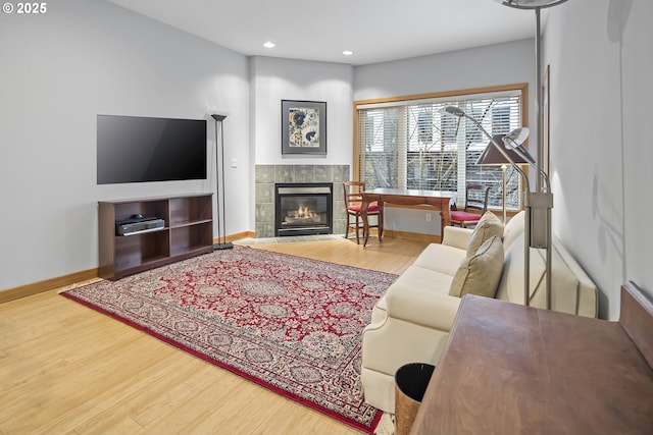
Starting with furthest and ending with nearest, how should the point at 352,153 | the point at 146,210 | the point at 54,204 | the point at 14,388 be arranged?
the point at 352,153 → the point at 146,210 → the point at 54,204 → the point at 14,388

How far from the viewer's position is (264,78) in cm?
561

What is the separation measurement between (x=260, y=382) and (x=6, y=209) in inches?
108

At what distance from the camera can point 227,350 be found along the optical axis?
228 cm

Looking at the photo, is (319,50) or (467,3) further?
(319,50)

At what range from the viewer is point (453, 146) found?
18.1 feet

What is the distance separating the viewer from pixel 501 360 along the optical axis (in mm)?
772

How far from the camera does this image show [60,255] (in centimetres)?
350

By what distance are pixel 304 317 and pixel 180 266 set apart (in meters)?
1.99

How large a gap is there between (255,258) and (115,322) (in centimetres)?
193

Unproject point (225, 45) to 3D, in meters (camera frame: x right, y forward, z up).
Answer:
(-1.37, 5.10, 2.36)

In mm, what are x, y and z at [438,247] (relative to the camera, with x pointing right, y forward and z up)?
(928, 3100, -246)

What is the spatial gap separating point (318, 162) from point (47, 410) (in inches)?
186

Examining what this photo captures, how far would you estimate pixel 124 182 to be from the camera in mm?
3986

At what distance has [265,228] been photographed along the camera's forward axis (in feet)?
18.9

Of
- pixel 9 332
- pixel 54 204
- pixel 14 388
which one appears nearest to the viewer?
pixel 14 388

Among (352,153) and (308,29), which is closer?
(308,29)

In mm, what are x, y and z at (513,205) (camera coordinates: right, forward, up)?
(2611, 5203, 171)

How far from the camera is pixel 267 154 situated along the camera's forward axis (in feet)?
18.7

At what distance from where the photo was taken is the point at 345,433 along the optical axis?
1.61 m

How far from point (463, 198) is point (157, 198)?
414 cm

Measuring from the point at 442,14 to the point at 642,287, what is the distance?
12.9ft
